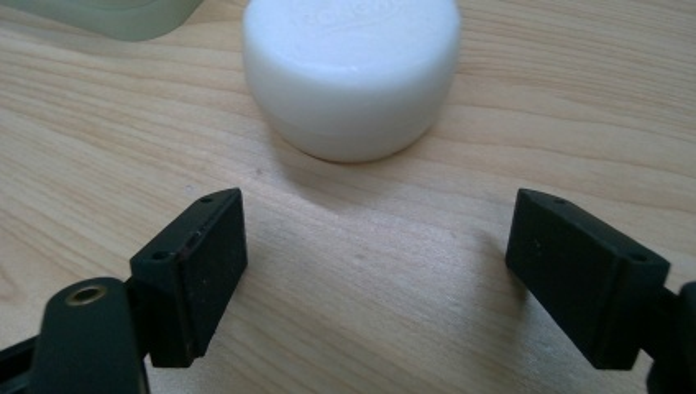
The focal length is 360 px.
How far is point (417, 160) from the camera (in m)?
0.121
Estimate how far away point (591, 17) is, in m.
0.155
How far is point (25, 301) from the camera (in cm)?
10.0
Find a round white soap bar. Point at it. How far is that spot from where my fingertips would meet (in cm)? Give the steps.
Where the fingertips would meet: at (375, 217), depth ≈ 11.2 cm
Round white soap bar: at (352, 59), depth ≈ 9.0 cm
Forward = object depth - fingertip depth = 9.0 - 11.2 = -2.2 cm
Right of the fingertips ≈ -0.8 cm
Down from the fingertips ≈ -4.1 cm
Total distance = √(forward² + right² + down²) = √((-2.2)² + (-0.8)² + (-4.1)²) = 4.7 cm
